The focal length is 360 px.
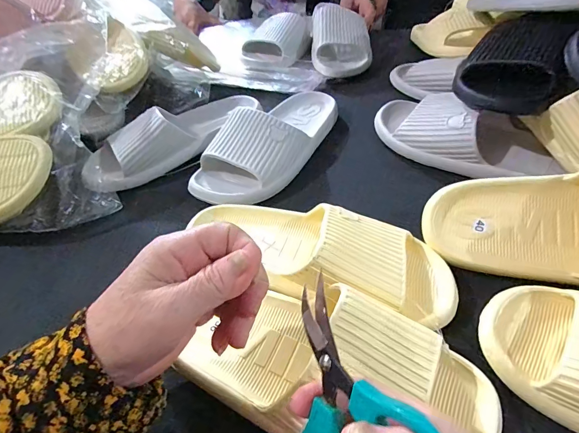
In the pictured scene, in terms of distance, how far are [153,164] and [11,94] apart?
6.21 inches

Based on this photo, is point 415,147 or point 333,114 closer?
point 415,147

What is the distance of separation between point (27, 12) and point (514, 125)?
0.633 m

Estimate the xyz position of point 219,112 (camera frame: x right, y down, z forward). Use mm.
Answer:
(-106, -159, 548)

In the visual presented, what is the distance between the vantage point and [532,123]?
43.8 centimetres

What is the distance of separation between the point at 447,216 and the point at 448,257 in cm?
3.8

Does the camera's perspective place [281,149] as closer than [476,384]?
No

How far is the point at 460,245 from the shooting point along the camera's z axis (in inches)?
13.00

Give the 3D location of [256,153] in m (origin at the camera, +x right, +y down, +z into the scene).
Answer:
(-0.039, -0.075, 0.428)

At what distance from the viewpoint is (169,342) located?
0.189m

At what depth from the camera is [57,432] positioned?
176 millimetres

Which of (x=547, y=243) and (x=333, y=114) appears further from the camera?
(x=333, y=114)

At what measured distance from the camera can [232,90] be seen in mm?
631

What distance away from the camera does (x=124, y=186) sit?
17.47 inches

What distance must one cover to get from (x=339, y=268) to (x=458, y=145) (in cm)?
24.1

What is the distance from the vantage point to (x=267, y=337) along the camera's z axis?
0.282m

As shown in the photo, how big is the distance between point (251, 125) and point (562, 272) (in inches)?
13.68

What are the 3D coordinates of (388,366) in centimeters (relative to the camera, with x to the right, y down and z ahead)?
(6.2, 9.5, 22.6)

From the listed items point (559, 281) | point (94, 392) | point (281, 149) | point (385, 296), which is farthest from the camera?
point (281, 149)

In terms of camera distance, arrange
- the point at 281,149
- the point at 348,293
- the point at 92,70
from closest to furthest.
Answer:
the point at 348,293 → the point at 281,149 → the point at 92,70

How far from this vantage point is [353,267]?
0.911ft

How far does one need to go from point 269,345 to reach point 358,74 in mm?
527

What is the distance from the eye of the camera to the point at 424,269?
31.8 centimetres
